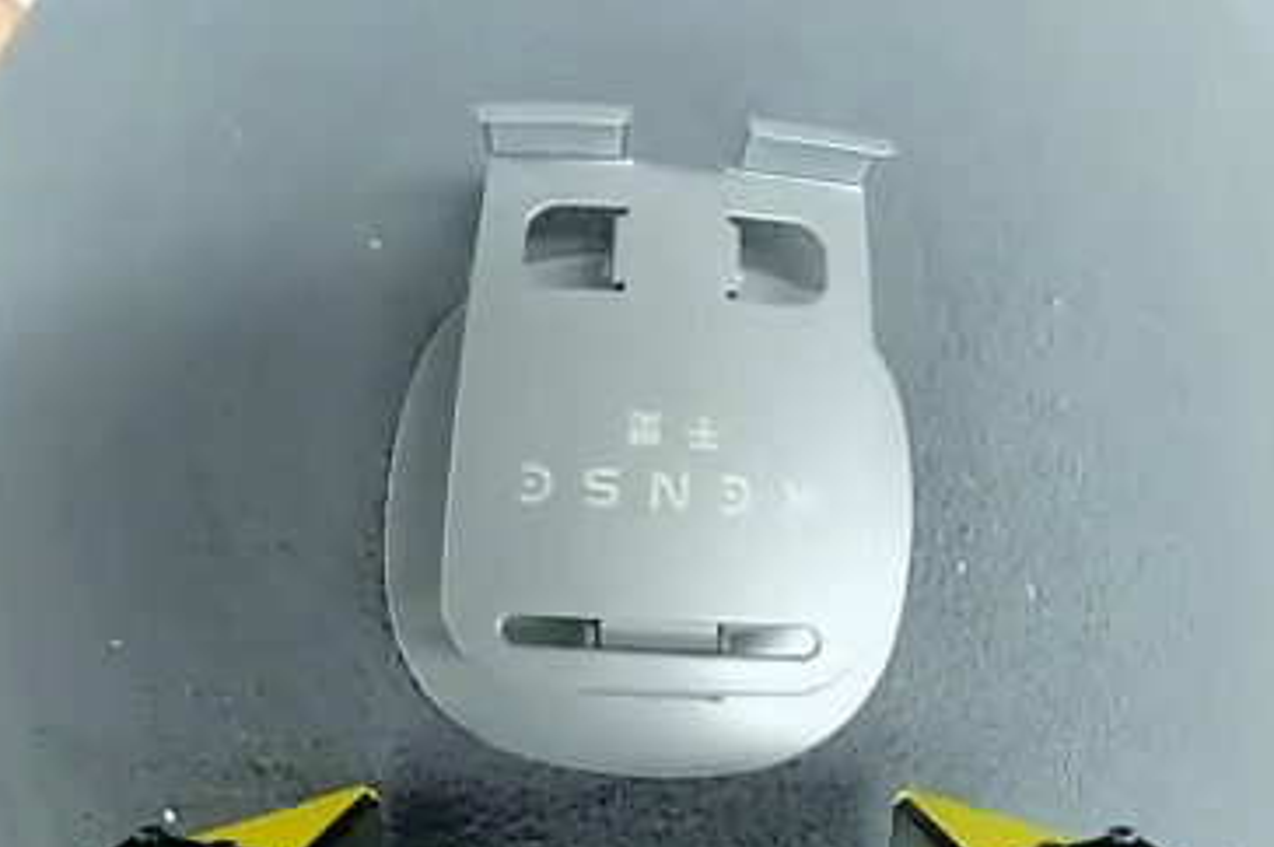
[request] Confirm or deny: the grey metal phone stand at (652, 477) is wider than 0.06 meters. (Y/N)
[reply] Y.
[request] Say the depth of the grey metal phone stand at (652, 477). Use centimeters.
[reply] 9.7
